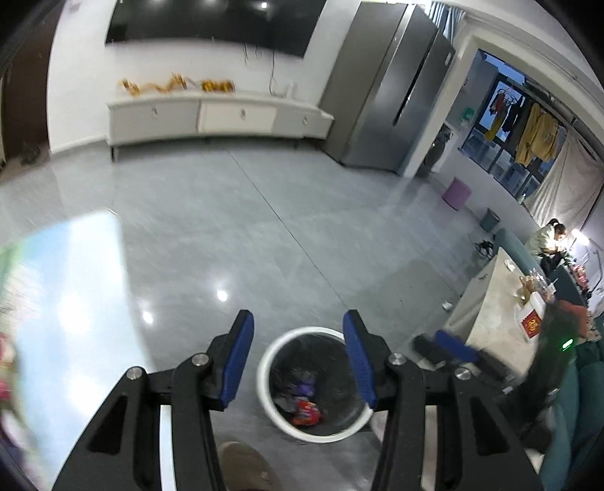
Which is farther from the spot the photo was taken from, the point at [370, 118] or the point at [407, 384]?
the point at [370, 118]
Which of these is closer to the viewer: the point at [161, 252] or the point at [227, 196]?
the point at [161, 252]
please estimate depth for the point at [266, 146]
(Unit: feet)
around 5.9ft
Tell me the distance from the viewpoint to the point at [423, 242]. (Unit: feet)
around 5.0ft
In this picture, how far from the camera is the point at [409, 168]? (Unit: feet)
around 7.9ft
Could you tell me how far apart the point at [409, 168] and the point at [266, 146] really are? (Unit: feet)
around 5.6ft
Please give distance of the point at [370, 118] from the point at [423, 242]. (Unit: feet)
around 3.7ft
